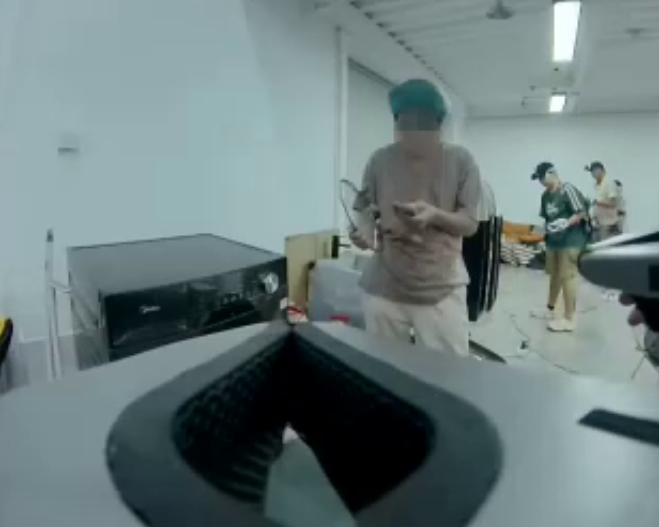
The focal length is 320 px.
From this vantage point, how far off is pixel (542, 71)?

Approximately 11.1 ft.

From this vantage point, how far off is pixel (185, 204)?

Approximately 5.0 ft.

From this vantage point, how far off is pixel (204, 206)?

Approximately 5.3 ft.

